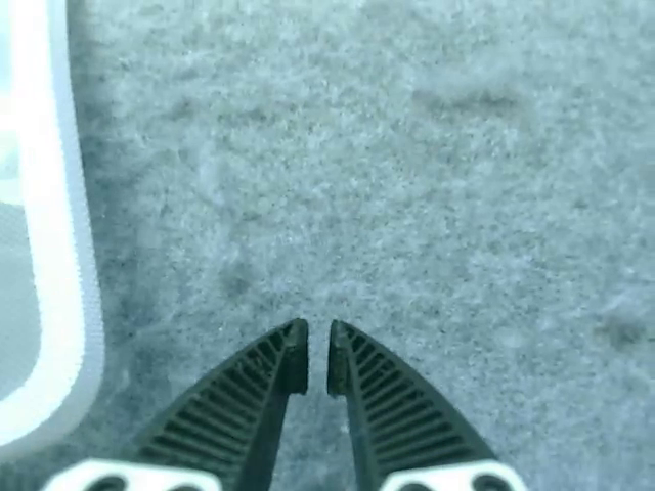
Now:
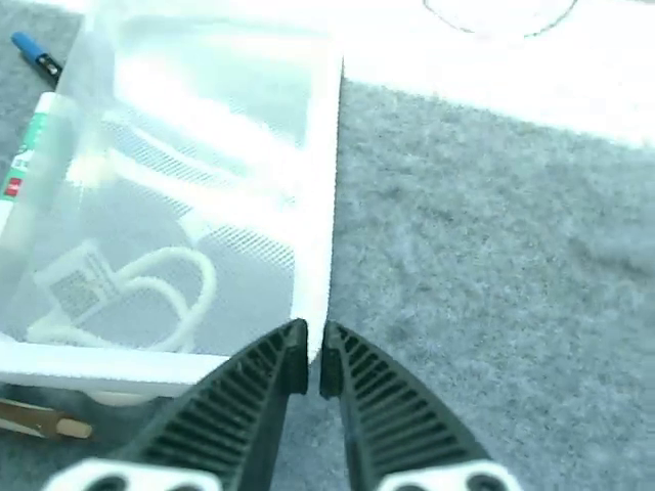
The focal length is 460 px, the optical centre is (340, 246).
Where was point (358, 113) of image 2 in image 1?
[110, 19]
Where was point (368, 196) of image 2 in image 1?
[152, 125]
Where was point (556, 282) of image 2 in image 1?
[410, 152]
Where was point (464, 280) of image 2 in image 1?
[298, 189]
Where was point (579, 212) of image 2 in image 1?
[417, 54]
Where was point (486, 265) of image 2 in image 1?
[321, 160]
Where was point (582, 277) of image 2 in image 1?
[440, 134]
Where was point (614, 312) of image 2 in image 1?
[487, 163]
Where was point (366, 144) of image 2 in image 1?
[131, 57]
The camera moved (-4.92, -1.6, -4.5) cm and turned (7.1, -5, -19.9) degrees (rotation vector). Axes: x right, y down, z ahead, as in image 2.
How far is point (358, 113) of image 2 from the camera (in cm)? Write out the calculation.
Same point in image 1: (110, 19)
Lens distortion: small
Without the rotation = (110, 19) rotated by (-7.1, 5, 19.9) degrees = (241, 39)
Disparity in x = 241 - 358 = -117 px
Pixels from centre = 241 - 340 = -99 px
Depth = (focal length × move right - pixels from centre × move ahead) / disparity = (460 × (-4.92) - (-99) × (-4.5)) / (-117) = (-2263.2 - 445.5) / (-117) = -2708.7 / (-117) = 23.2 cm
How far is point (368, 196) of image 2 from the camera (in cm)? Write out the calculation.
Same point in image 1: (152, 125)
Lens distortion: small
Without the rotation = (152, 125) rotated by (-7.1, 5, 19.9) degrees = (241, 139)
Disparity in x = 241 - 368 = -127 px
Pixels from centre = 241 - 340 = -99 px
Depth = (focal length × move right - pixels from centre × move ahead) / disparity = (460 × (-4.92) - (-99) × (-4.5)) / (-127) = (-2263.2 - 445.5) / (-127) = -2708.7 / (-127) = 21.3 cm
